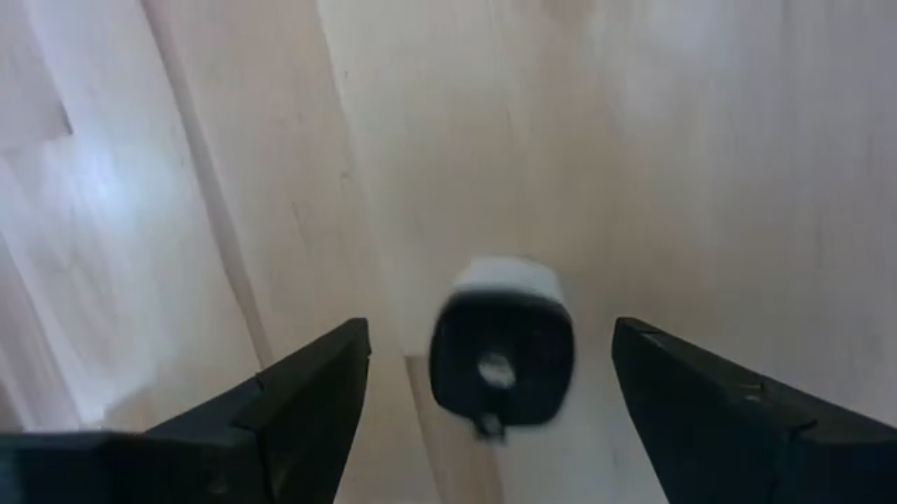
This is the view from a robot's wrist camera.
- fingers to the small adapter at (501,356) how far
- 1.5 centimetres
